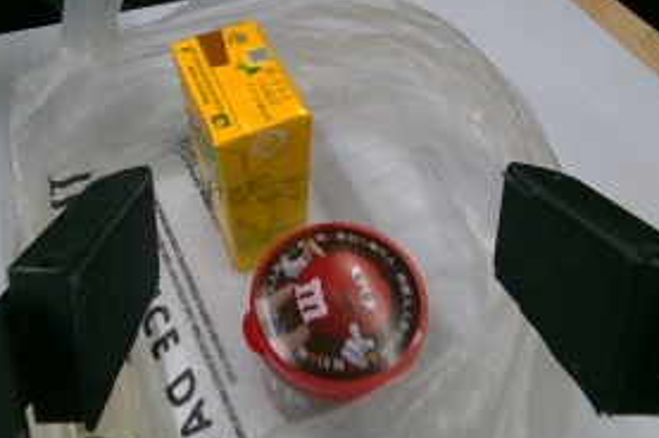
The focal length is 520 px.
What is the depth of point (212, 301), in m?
0.264
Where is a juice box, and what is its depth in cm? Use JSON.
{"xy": [246, 136], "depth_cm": 19.4}
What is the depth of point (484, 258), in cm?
27.5
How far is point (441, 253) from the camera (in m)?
0.278
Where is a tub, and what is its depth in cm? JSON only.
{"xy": [336, 310], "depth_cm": 18.1}
